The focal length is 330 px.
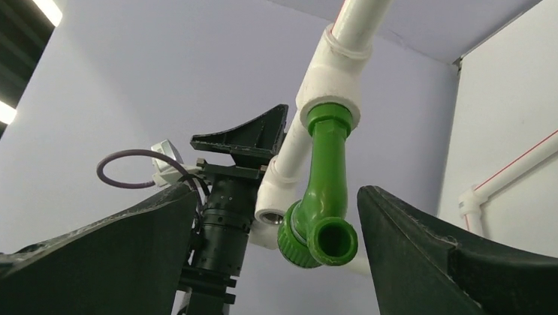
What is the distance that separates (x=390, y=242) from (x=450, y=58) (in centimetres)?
86.1

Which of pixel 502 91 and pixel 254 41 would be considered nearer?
pixel 502 91

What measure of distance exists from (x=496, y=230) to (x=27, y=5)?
306.9 centimetres

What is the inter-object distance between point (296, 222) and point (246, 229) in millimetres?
202

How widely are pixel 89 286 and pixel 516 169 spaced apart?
585 mm

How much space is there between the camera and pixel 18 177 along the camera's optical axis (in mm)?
632

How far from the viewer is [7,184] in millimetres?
627

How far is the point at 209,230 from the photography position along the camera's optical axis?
1.175 ft

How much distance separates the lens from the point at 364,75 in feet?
2.604

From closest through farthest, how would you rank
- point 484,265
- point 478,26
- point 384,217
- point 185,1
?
point 484,265 → point 384,217 → point 478,26 → point 185,1

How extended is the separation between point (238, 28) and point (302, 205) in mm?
691

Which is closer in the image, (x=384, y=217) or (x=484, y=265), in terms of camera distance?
(x=484, y=265)

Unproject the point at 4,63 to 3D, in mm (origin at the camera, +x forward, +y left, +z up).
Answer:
(2252, 1922, 661)

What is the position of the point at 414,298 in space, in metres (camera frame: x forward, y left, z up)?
(0.087, -0.037, -0.038)

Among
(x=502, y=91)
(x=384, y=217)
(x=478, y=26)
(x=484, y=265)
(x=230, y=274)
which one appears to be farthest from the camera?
(x=478, y=26)

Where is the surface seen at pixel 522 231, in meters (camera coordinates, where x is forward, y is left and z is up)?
(0.468, -0.356, -0.108)

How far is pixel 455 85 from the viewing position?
0.827 meters

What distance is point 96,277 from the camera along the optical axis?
6.9cm

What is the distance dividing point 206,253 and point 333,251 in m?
0.244

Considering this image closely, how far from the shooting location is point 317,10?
77.6 cm

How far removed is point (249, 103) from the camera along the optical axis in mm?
733

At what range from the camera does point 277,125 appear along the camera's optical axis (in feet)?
1.251

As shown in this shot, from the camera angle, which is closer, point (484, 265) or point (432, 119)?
point (484, 265)
